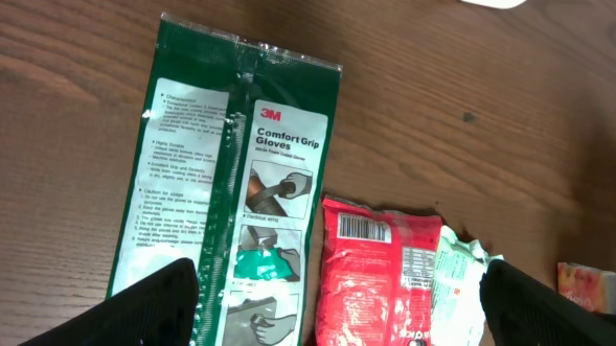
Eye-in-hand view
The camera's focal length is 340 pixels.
Does the TCP fall short of the green glove pack at x=237, y=114 after 0.37 m along its heading?
a. No b. Yes
Answer: a.
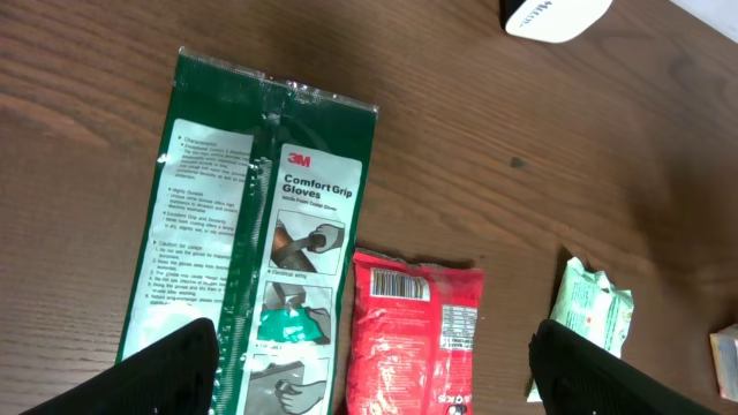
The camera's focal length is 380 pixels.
Does the TCP fall short of the green package at x=262, y=161 after 0.32 m along its heading?
a. Yes b. No
Answer: b.
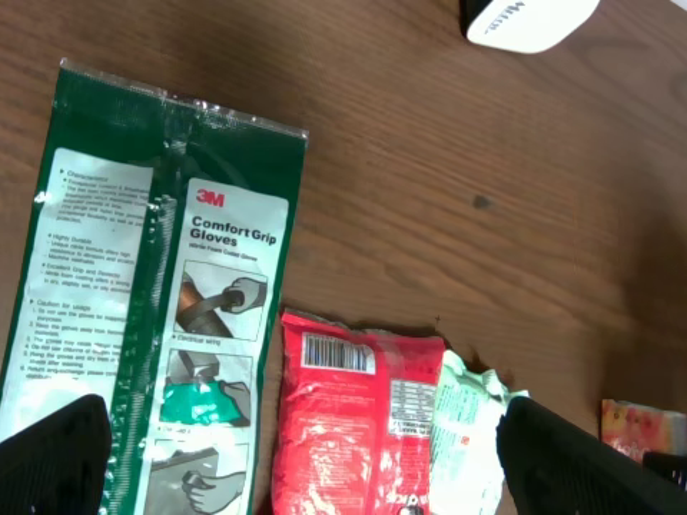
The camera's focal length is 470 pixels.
Does the TCP fall short of the green glove pack at x=165, y=199 after 0.07 m along its heading?
a. Yes b. No
Answer: a.
